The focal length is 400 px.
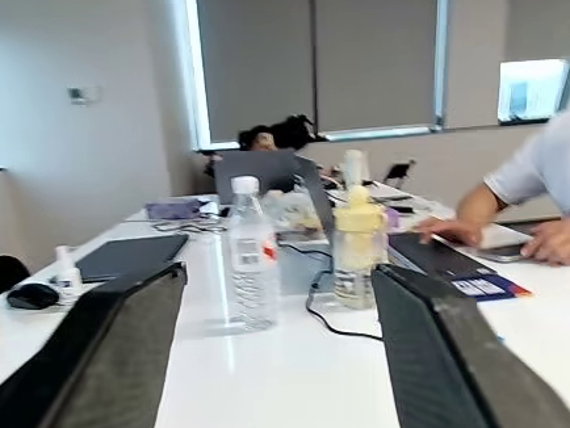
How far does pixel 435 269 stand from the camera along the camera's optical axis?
724 millimetres

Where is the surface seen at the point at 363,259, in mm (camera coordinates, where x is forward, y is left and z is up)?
(583, -116, -68)

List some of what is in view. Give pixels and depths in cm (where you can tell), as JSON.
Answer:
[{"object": "shorter bottle", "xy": [355, 251], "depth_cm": 58.3}, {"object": "water bottle", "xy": [250, 256]}]

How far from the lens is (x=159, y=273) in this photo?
9.0 cm

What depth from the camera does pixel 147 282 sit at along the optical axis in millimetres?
82

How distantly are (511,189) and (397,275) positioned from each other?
1.060m

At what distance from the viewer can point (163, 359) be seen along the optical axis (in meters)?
0.087

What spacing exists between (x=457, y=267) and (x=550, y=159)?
40.6 cm

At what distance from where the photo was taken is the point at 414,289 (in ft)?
0.247

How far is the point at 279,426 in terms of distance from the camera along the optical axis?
0.362 metres

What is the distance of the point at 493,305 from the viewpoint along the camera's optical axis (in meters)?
0.570

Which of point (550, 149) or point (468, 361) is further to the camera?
point (550, 149)

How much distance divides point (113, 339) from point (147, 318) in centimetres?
1.4

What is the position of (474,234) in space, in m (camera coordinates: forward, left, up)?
(0.841, -0.404, -0.044)

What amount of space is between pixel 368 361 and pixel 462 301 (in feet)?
1.394

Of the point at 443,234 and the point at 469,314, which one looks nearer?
the point at 469,314

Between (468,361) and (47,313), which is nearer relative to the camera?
(468,361)

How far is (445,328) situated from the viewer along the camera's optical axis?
6.3 centimetres
